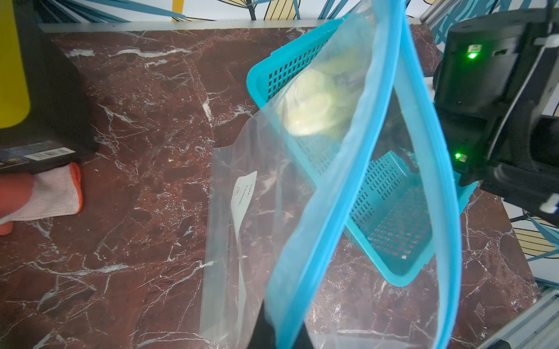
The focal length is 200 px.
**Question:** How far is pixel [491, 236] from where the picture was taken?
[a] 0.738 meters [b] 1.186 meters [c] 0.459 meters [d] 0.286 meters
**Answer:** [c]

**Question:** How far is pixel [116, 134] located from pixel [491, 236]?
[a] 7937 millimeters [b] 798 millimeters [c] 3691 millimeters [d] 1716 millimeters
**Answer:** [b]

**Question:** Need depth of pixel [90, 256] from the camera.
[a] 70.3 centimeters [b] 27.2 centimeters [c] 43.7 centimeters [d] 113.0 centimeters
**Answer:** [b]

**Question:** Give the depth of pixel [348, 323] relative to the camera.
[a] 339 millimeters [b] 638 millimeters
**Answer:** [a]

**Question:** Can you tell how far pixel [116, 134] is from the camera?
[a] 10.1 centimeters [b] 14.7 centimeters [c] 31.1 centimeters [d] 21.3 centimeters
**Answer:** [c]

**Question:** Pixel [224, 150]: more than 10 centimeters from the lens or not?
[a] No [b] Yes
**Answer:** [b]

